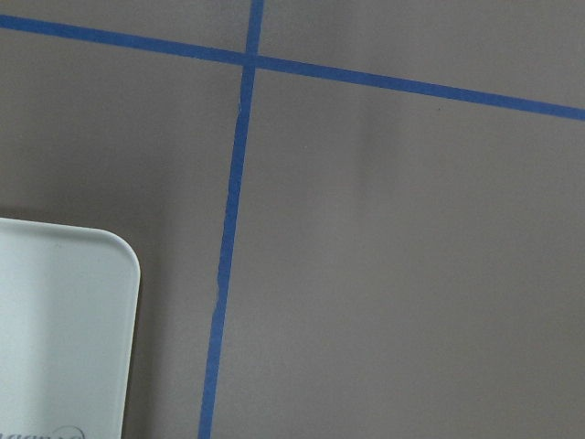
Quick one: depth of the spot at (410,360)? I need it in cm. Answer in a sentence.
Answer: The spot at (410,360) sits 36.6 centimetres from the camera.
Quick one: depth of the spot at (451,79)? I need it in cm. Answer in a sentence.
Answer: The spot at (451,79) sits 36.1 centimetres from the camera.
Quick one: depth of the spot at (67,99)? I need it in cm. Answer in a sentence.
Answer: The spot at (67,99) sits 32.6 centimetres from the camera.
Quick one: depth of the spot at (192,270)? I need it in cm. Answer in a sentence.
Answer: The spot at (192,270) sits 34.2 centimetres from the camera.
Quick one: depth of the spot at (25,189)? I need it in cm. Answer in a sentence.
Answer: The spot at (25,189) sits 32.5 centimetres from the camera.
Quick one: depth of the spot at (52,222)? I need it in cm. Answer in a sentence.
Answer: The spot at (52,222) sits 32.9 centimetres from the camera.
